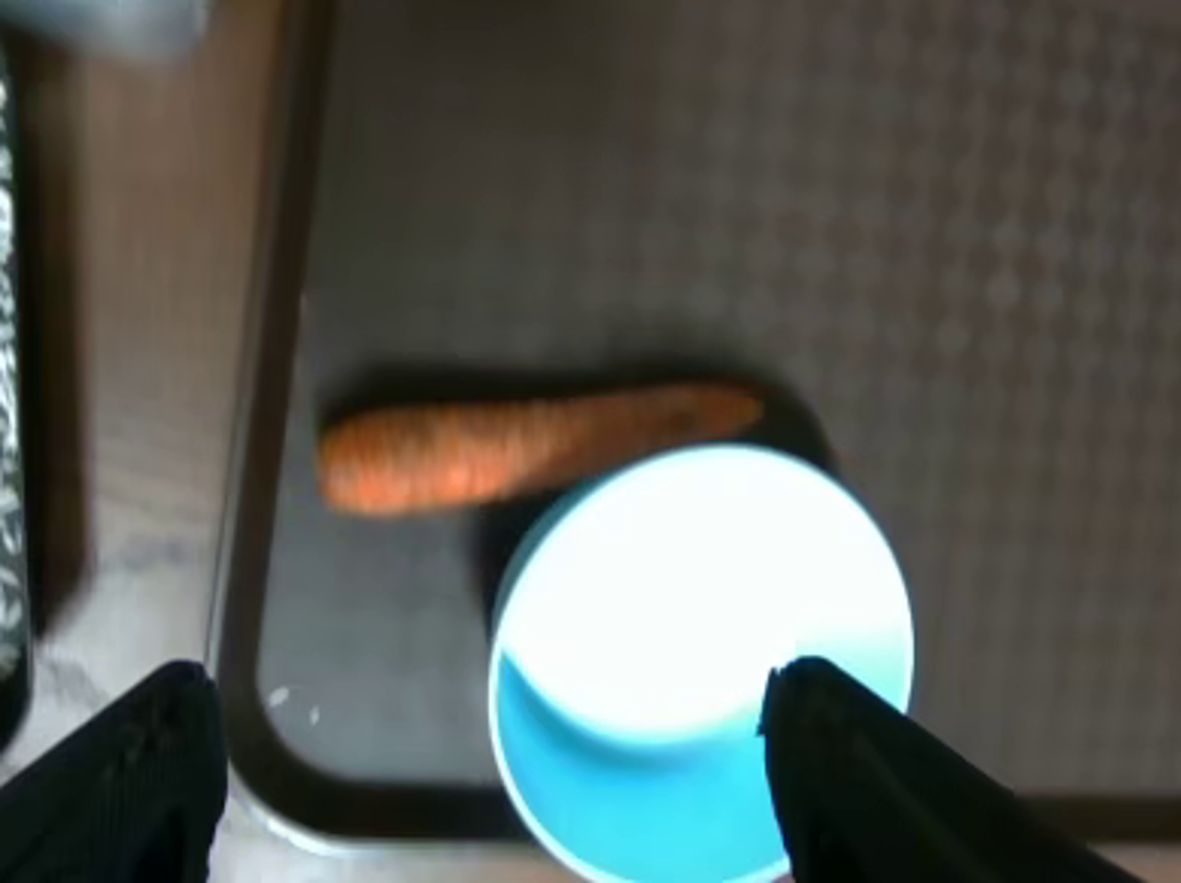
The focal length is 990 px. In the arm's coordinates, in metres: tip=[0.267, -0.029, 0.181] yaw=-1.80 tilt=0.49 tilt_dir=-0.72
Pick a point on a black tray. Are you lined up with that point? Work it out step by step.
Black tray: at (754, 113)
Going straight down, the gripper lands at: (326, 470)
Gap right in the picture ≈ 0.131 m
Gap up in the picture ≈ 0.104 m
Picture right, in the arm's axes = (cos(yaw), sin(yaw)) = (cos(-1.80), sin(-1.80)) = (-0.227, -0.974)
Picture up, in the arm's axes = (-sin(yaw), cos(yaw)) = (0.974, -0.227)
Move = gap right · picture right + gap up · picture up = 0.131 · (-0.227, -0.974) + 0.104 · (0.974, -0.227) = (0.072, -0.151) m
New position = tip + move = (0.267, -0.029) + (0.072, -0.151) = (0.339, -0.180) m
Distance to move = √(0.072² + (-0.151)²) = 0.167 m
Lined up (within 0.02 m)? 0.167 ≥ 0.02, so no
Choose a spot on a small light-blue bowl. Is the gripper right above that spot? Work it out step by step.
Small light-blue bowl: at (705, 571)
Going straight down, the gripper lands at: (326, 470)
Gap right in the picture ≈ 0.118 m
Gap up in the picture ≈ -0.037 m
Picture right, in the arm's axes = (cos(yaw), sin(yaw)) = (cos(-1.80), sin(-1.80)) = (-0.227, -0.974)
Picture up, in the arm's axes = (-sin(yaw), cos(yaw)) = (0.974, -0.227)
Move = gap right · picture right + gap up · picture up = 0.118 · (-0.227, -0.974) + (-0.037) · (0.974, -0.227) = (-0.063, -0.107) m
New position = tip + move = (0.267, -0.029) + (-0.063, -0.107) = (0.204, -0.136) m
Distance to move = √((-0.063)² + (-0.107)²) = 0.124 m
Lined up (within 0.02 m)? 0.124 ≥ 0.02, so no
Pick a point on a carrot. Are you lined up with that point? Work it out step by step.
Carrot: at (441, 453)
Going straight down, the gripper lands at: (326, 470)
Gap right in the picture ≈ 0.029 m
Gap up in the picture ≈ 0.005 m
Picture right, in the arm's axes = (cos(yaw), sin(yaw)) = (cos(-1.80), sin(-1.80)) = (-0.227, -0.974)
Picture up, in the arm's axes = (-sin(yaw), cos(yaw)) = (0.974, -0.227)
Move = gap right · picture right + gap up · picture up = 0.029 · (-0.227, -0.974) + 0.005 · (0.974, -0.227) = (-0.002, -0.029) m
New position = tip + move = (0.267, -0.029) + (-0.002, -0.029) = (0.265, -0.058) m
Distance to move = √((-0.002)² + (-0.029)²) = 0.029 m
Lined up (within 0.02 m)? 0.029 ≥ 0.02, so no
